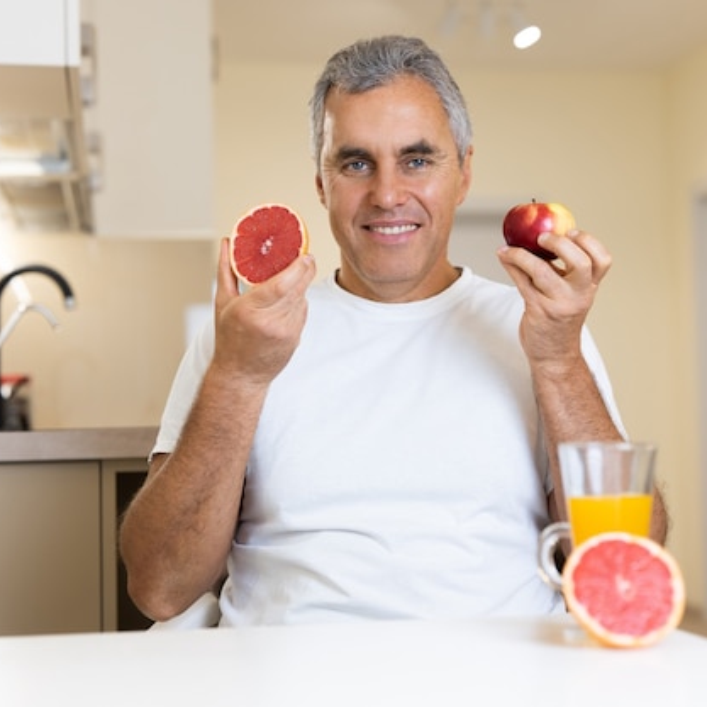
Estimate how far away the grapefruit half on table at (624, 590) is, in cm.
98.6
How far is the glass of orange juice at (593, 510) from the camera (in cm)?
101.5
